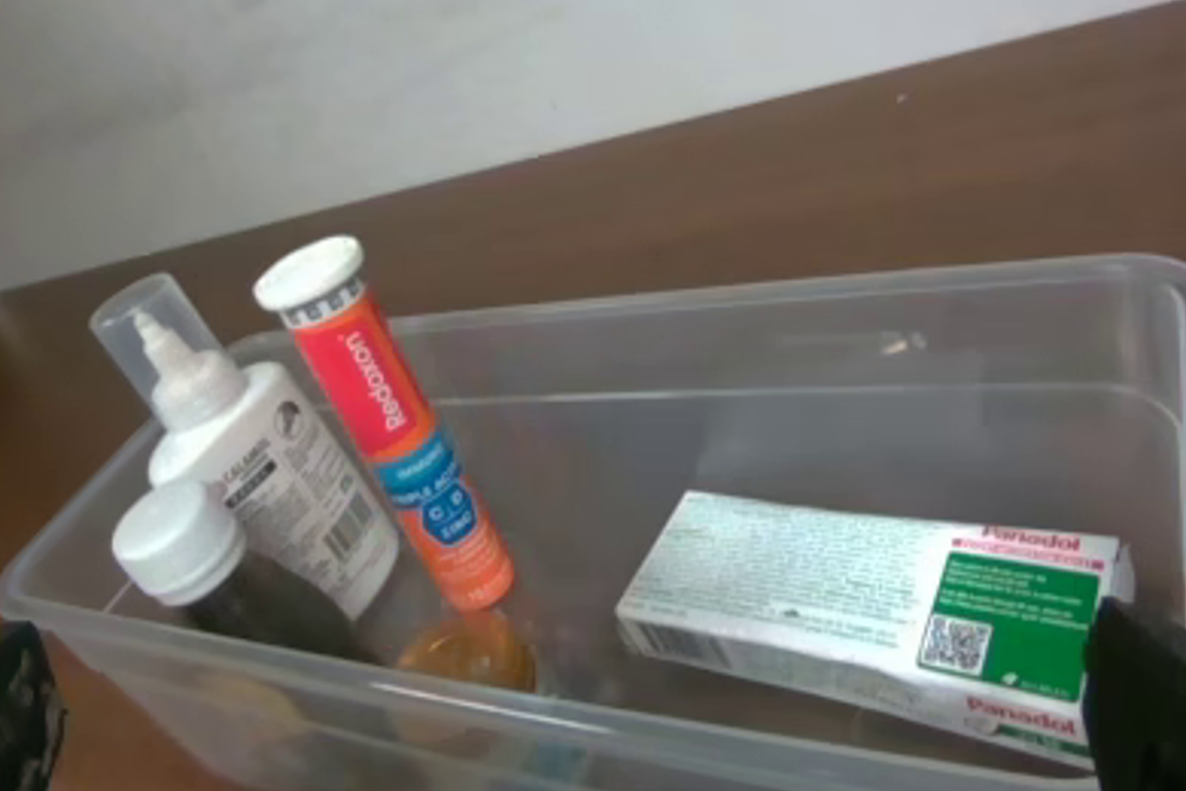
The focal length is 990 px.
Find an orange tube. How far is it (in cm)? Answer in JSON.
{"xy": [378, 454], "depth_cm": 31.9}
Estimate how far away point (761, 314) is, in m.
0.277
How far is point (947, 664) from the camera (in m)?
0.226
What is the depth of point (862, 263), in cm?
43.7
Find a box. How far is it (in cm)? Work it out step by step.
Pixel: (874, 616)
Opposite edges: (849, 703), (891, 519)
Span in the image = √((891 - 849)² + (703 - 519)²) = 189 px
Physical span ≈ 4.9 cm
Distance from the camera = focal length × physical span / span in the image = 990 × 4.9 / 189 = 25.7 cm
